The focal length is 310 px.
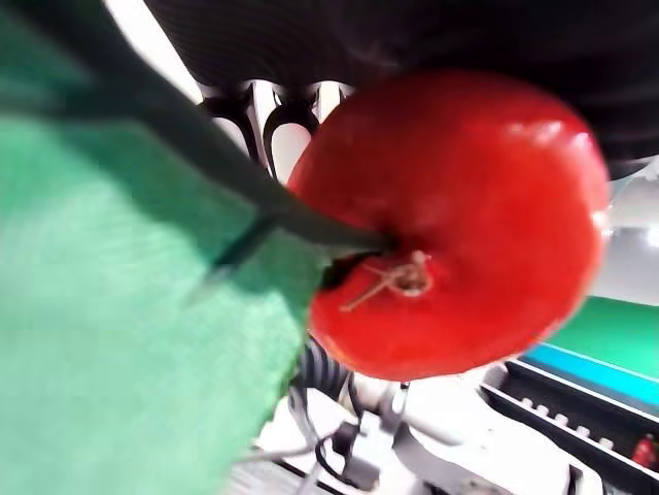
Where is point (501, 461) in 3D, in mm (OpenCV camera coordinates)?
(122, 153, 232)

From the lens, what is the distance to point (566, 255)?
0.055m

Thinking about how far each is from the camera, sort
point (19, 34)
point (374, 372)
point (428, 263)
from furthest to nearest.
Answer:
1. point (374, 372)
2. point (428, 263)
3. point (19, 34)

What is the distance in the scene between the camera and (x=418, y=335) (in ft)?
0.214

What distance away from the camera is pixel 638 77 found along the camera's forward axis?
49 mm

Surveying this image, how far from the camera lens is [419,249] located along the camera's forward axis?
61 millimetres

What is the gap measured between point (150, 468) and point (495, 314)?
0.068 m

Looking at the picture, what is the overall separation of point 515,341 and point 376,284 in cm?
3.0

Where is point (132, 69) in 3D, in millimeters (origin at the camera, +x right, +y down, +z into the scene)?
(-31, -28, 46)

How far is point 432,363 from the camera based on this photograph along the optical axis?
0.068 meters

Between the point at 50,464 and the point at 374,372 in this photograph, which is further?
the point at 374,372

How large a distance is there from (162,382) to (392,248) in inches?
1.83

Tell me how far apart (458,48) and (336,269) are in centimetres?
4.5

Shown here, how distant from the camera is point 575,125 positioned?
55 millimetres

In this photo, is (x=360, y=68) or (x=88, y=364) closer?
(x=88, y=364)

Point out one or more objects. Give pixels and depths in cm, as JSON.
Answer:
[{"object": "carrot", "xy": [463, 206], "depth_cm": 5.7}]

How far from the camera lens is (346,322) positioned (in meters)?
0.069

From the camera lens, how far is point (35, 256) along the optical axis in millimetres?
41
